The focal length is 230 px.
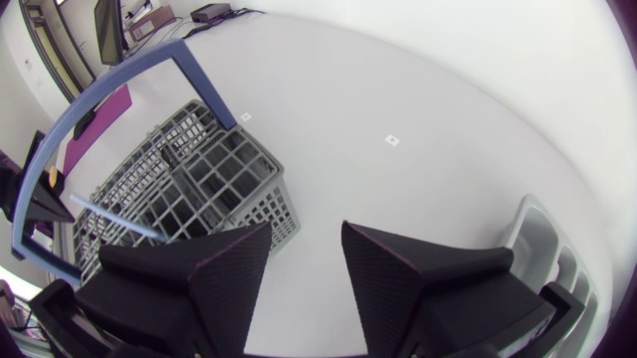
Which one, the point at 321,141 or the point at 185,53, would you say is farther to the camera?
the point at 321,141

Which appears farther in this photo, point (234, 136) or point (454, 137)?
point (454, 137)

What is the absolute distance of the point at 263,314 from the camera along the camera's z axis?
0.196m

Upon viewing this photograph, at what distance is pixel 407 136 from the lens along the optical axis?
0.996ft

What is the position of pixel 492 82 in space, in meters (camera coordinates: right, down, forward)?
(0.382, -0.179, 0.332)

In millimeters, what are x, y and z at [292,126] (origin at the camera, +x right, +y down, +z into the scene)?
(-26, -61, 336)

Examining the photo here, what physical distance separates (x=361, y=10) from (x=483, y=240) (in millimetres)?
551

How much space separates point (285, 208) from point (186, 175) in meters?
0.092

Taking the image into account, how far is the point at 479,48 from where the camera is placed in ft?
1.012

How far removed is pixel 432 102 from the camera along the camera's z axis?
13.33 inches

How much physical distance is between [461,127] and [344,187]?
0.224m

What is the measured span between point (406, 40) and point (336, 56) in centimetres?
17.8

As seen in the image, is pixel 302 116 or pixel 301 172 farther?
pixel 302 116

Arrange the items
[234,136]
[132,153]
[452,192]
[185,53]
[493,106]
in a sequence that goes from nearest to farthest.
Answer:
1. [185,53]
2. [234,136]
3. [132,153]
4. [452,192]
5. [493,106]

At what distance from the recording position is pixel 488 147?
0.276 metres

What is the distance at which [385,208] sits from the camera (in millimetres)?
250

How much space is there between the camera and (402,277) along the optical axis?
0.199 feet

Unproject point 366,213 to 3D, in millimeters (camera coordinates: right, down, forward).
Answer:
(65, 52, 249)

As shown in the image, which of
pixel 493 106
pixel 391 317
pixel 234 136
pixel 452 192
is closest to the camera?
pixel 391 317

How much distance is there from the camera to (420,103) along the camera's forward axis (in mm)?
339

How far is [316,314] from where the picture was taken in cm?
19.3

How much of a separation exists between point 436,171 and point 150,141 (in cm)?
35.7

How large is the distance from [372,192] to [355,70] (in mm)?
263
